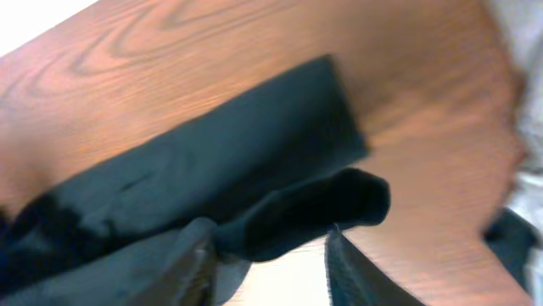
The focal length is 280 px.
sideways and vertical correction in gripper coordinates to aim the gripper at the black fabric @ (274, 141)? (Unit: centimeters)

right: 0.5 cm, down: 5.1 cm

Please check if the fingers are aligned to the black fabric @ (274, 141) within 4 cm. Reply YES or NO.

NO

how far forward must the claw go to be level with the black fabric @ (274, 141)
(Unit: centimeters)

22.5 cm

